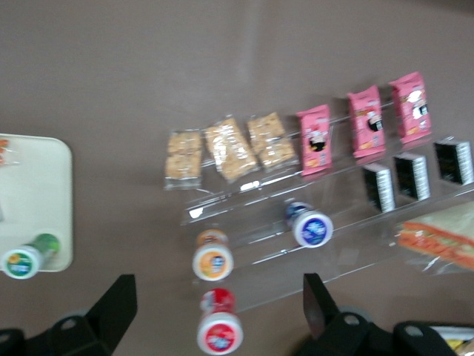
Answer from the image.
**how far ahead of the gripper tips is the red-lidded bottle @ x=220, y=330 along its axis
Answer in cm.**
Something like 20.3 cm.

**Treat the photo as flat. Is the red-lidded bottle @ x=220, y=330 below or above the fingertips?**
In the photo, the red-lidded bottle @ x=220, y=330 is below the fingertips.

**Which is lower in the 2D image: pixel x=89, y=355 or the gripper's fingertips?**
In the 2D image, pixel x=89, y=355 appears lower than the gripper's fingertips.

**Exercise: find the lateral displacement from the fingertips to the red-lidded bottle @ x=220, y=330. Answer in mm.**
Maybe 18 mm left.

